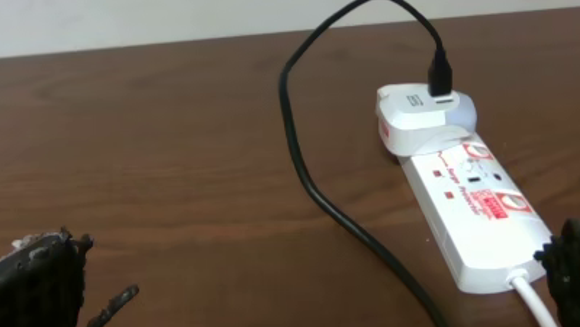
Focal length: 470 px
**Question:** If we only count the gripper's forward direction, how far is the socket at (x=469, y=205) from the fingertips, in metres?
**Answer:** 0.179 m

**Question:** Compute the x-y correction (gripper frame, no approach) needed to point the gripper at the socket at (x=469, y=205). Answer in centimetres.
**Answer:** Right: 10.6 cm / down: 11.9 cm

